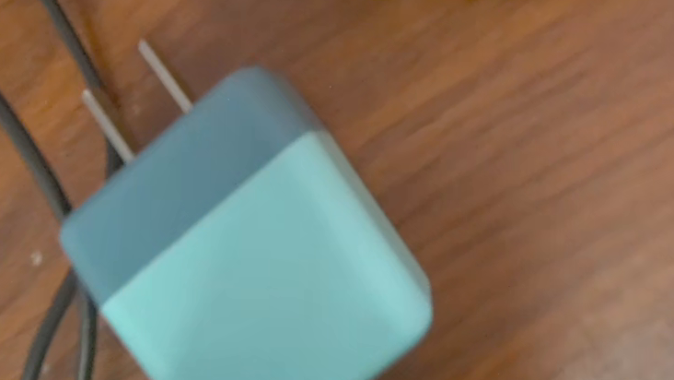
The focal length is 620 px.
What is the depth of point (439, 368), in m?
0.113
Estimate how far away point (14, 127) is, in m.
0.118
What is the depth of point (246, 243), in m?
0.082
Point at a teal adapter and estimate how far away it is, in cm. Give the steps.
Pixel: (253, 278)
Edges: (136, 358), (360, 181)
Span in the image = √((360 − 136)² + (358 − 181)²) = 285 px
Real span ≈ 3.8 cm
Depth = focal length × real span ÷ span in the image = 620 × 3.8 ÷ 285 = 8.3 cm
